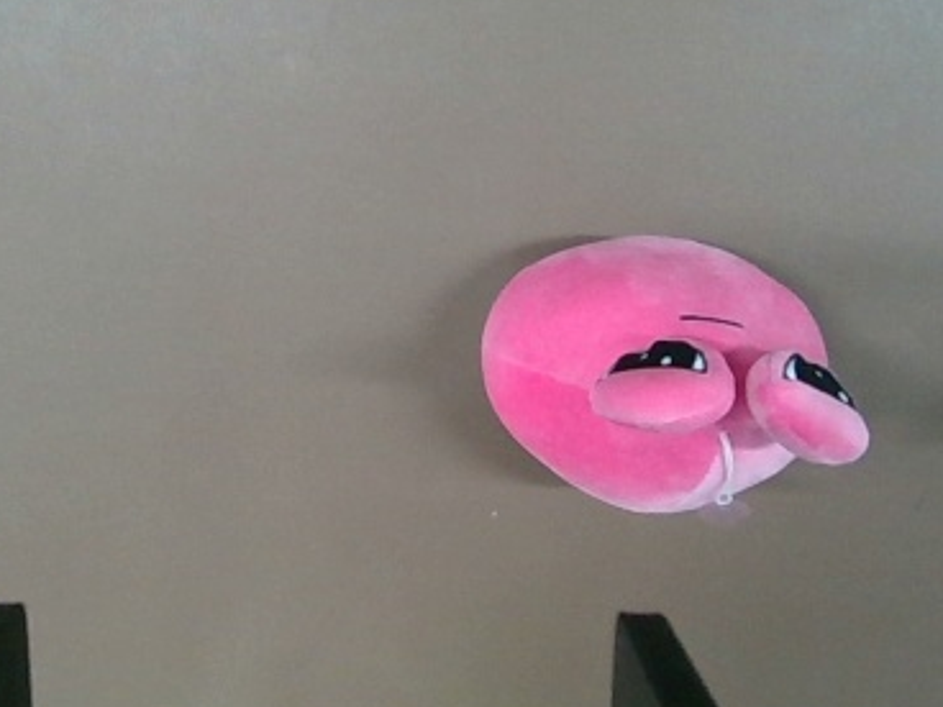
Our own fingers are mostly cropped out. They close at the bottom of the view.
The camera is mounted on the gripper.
How do I get my jaws over to the pink toy seen at (659, 372)? Need all three directions. [cm]
Answer: 13.6 to the right / 0.4 up / 29.0 forward
